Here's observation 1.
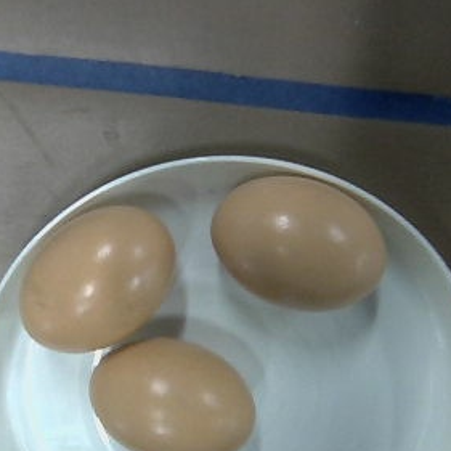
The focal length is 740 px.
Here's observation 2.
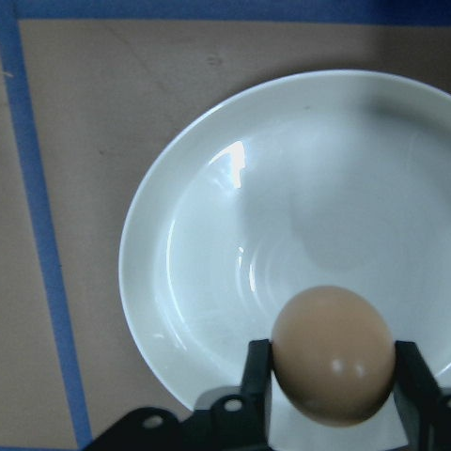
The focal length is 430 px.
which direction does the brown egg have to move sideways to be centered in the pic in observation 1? right
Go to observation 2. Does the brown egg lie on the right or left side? right
